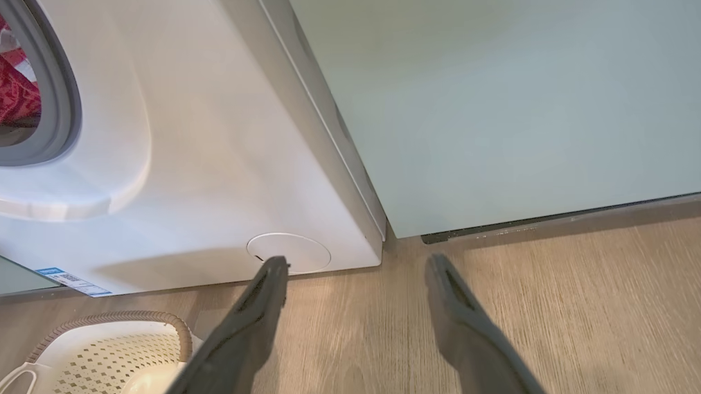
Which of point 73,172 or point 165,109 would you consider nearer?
point 165,109

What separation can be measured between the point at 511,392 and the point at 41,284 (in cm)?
90.0

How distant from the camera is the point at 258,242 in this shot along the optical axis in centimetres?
43.9

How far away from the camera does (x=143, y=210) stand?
39.3 centimetres

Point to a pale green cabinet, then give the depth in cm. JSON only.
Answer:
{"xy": [533, 85], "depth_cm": 24.4}

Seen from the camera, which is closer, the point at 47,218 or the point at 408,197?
the point at 408,197

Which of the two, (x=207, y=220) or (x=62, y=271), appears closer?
(x=207, y=220)

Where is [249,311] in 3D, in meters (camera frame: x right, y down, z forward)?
(-0.024, 0.028, 0.081)

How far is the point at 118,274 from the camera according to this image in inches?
22.35

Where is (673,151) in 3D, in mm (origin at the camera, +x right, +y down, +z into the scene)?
(284, -41, 286)

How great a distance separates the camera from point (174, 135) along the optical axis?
293 mm

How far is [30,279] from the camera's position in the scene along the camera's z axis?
0.641 m

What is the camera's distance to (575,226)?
1.444ft

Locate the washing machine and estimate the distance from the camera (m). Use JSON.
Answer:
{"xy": [187, 134], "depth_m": 0.291}

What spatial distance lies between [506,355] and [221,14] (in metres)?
0.231

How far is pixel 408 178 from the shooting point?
1.078 feet

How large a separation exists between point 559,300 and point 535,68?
29.0cm

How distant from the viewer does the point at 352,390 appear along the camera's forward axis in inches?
16.02

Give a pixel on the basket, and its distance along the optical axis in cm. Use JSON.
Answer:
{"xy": [98, 376], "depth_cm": 49.7}

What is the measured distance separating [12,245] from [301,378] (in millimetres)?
496
